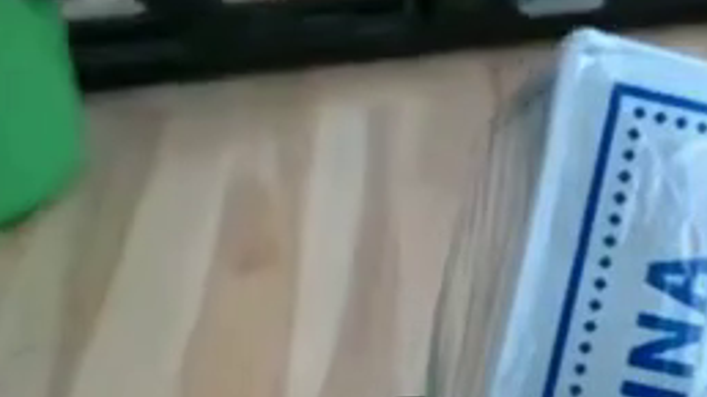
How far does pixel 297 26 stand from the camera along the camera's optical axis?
559 mm

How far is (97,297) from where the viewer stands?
40.6 cm

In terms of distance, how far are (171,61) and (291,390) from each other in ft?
0.936

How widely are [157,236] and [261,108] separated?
0.120 m

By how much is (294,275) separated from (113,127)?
0.191 metres

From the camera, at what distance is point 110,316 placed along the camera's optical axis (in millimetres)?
394

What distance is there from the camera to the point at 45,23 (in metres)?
0.433

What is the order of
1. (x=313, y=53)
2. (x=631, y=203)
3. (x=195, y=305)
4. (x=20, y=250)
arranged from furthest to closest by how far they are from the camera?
(x=313, y=53)
(x=20, y=250)
(x=195, y=305)
(x=631, y=203)

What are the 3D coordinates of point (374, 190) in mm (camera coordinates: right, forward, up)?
(11, 440, 3)

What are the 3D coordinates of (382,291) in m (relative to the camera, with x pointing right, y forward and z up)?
(0.013, 0.377, -0.040)

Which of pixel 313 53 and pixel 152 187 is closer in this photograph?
pixel 152 187

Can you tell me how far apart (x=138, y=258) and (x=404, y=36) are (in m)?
0.215

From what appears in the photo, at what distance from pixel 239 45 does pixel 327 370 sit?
27.0cm

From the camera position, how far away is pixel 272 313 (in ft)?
1.242

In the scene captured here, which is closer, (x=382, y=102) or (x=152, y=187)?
(x=152, y=187)

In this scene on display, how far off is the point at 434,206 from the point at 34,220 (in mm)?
203

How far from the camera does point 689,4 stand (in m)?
0.525

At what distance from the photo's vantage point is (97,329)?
1.268 ft

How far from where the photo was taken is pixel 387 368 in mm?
340

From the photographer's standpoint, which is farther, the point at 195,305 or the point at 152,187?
the point at 152,187

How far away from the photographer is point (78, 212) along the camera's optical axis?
18.37 inches

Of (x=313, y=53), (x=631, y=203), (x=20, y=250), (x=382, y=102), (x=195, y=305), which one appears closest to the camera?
(x=631, y=203)

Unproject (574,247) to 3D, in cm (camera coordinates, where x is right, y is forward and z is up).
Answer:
(1.5, 6.1, -0.3)
